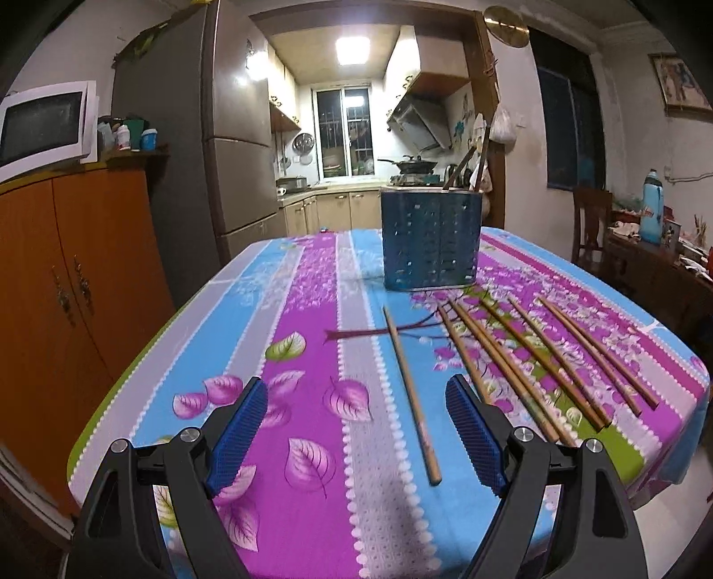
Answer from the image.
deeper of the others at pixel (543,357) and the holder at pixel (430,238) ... the holder
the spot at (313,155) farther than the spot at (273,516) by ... 3.06 m
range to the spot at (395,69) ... 1.90 m
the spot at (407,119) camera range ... 2.28 m
